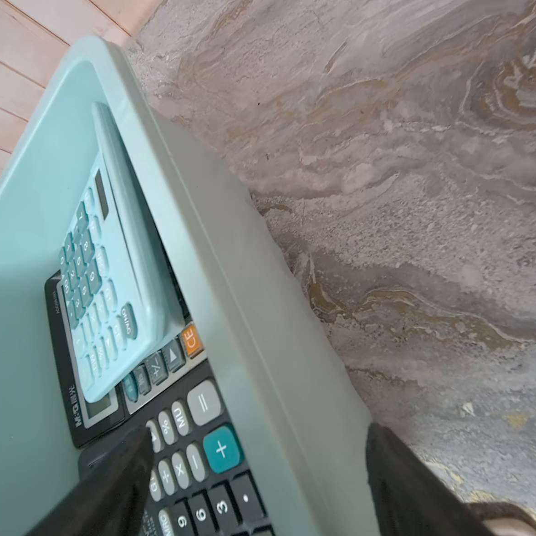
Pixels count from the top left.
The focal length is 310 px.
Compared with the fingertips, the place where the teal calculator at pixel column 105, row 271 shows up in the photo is higher.
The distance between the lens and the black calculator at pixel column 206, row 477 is 16 cm.
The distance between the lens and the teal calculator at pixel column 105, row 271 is 18 cm.
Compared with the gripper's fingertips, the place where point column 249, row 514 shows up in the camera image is lower.
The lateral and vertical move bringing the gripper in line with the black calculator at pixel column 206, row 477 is 3 cm to the left and 8 cm down.
